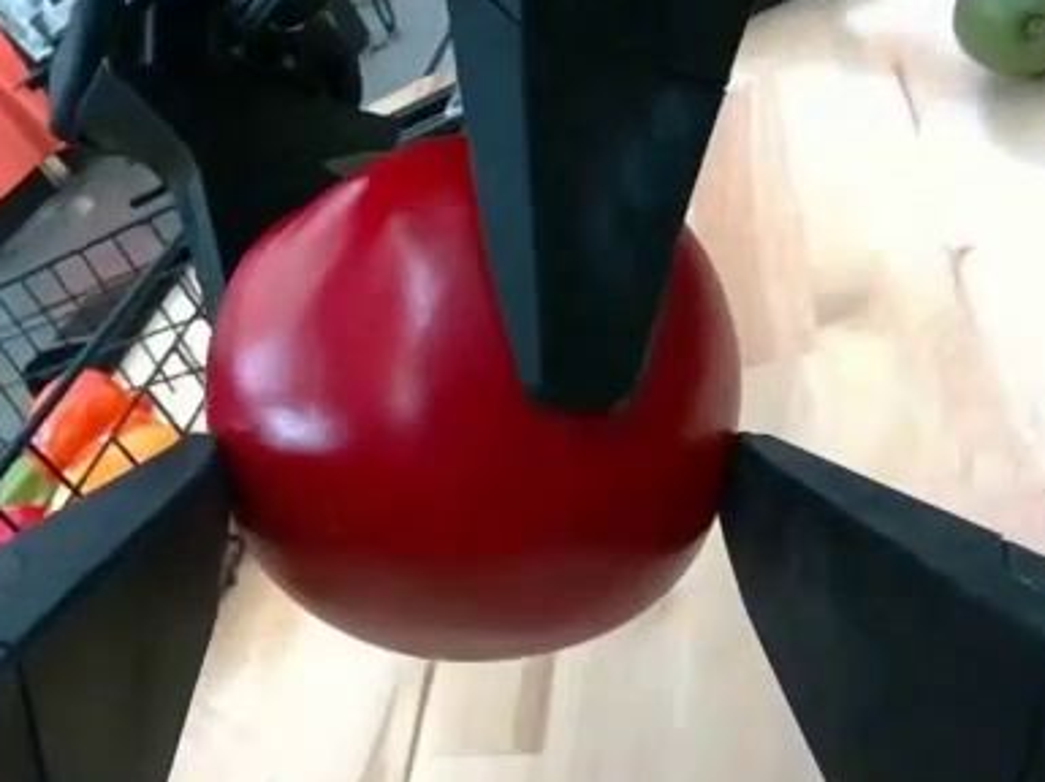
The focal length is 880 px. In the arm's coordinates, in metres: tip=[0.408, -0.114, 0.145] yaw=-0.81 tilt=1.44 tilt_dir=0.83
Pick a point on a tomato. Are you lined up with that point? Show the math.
Tomato: at (473, 519)
Going straight down, the gripper lands at: (479, 465)
Gap right in the picture ≈ 0.002 m
Gap up in the picture ≈ -0.018 m
Picture right, in the arm's axes = (cos(yaw), sin(yaw)) = (cos(-0.81), sin(-0.81)) = (0.689, -0.724)
Picture up, in the arm's axes = (-sin(yaw), cos(yaw)) = (0.724, 0.689)
Move = gap right × picture right + gap up × picture up = 0.002 × (0.689, -0.724) + (-0.018) × (0.724, 0.689) = (-0.012, -0.014) m
Target = tip + move = (0.408, -0.114) + (-0.012, -0.014) = (0.396, -0.128) m
Length of the move = √((-0.012)² + (-0.014)²) = 0.018 m
Lined up (within 0.02 m)? 0.018 < 0.02, so yes
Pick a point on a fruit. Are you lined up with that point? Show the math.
Fruit: at (1027, 14)
Going straight down, the gripper lands at: (479, 465)
Gap right in the picture ≈ 0.201 m
Gap up in the picture ≈ 0.252 m
Picture right, in the arm's axes = (cos(yaw), sin(yaw)) = (cos(-0.81), sin(-0.81)) = (0.689, -0.724)
Picture up, in the arm's axes = (-sin(yaw), cos(yaw)) = (0.724, 0.689)
Move = gap right × picture right + gap up × picture up = 0.201 × (0.689, -0.724) + 0.252 × (0.724, 0.689) = (0.321, 0.028) m
Target = tip + move = (0.408, -0.114) + (0.321, 0.028) = (0.729, -0.086) m
Length of the move = √(0.321² + 0.028²) = 0.322 m
Lined up (within 0.02 m)? 0.322 ≥ 0.02, so no
